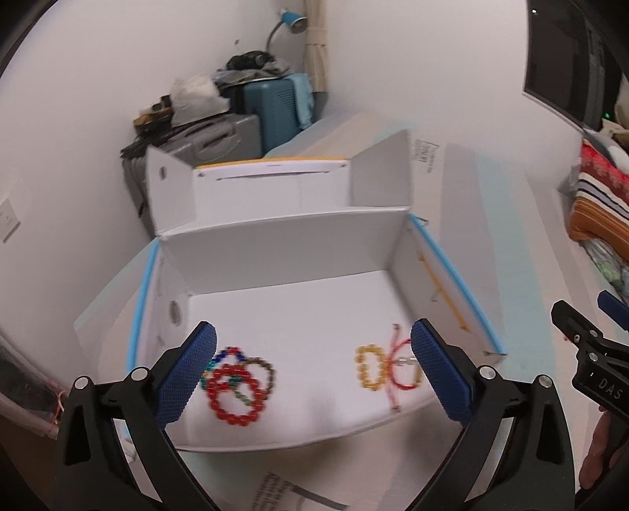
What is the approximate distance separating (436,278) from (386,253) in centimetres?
10.7

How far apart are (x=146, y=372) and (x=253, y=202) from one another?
0.46 m

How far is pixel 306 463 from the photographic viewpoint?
19.4 centimetres

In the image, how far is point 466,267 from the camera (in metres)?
0.41

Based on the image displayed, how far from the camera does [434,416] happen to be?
226 mm

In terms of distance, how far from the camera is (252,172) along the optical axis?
470mm

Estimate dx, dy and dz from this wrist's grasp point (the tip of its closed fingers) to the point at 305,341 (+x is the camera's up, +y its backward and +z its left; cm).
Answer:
(-7.2, -16.9, 1.0)

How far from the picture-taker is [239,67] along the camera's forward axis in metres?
0.68

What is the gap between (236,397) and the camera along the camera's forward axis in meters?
0.24

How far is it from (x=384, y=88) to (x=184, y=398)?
49.21 inches

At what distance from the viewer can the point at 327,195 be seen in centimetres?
51.7

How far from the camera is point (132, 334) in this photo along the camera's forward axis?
0.17m

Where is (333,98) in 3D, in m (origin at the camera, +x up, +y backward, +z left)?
(0.818, -1.035, -0.104)

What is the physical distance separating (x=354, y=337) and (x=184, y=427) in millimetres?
246

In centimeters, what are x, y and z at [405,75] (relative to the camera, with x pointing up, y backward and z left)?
(83.7, -81.2, -42.3)

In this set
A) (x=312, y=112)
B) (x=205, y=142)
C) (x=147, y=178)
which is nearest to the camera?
(x=147, y=178)

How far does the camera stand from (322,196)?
1.689 feet

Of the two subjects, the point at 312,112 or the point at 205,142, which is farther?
the point at 312,112

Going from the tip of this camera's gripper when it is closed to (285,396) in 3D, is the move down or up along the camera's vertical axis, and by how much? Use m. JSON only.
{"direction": "down", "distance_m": 0.125}

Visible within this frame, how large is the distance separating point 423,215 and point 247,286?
0.44m

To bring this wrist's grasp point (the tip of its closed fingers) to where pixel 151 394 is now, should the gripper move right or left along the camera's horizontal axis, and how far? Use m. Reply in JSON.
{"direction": "left", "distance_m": 0.053}

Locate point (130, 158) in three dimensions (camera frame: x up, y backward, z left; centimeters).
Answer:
(28.5, -49.7, 51.8)

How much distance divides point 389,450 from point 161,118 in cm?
88.9

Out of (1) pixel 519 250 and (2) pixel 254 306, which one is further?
(1) pixel 519 250

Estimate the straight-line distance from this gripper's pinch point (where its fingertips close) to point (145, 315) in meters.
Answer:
0.17

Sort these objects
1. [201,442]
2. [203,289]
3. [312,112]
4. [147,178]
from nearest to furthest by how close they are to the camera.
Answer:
[201,442] < [147,178] < [203,289] < [312,112]

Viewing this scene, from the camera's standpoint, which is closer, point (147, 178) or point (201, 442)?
point (201, 442)
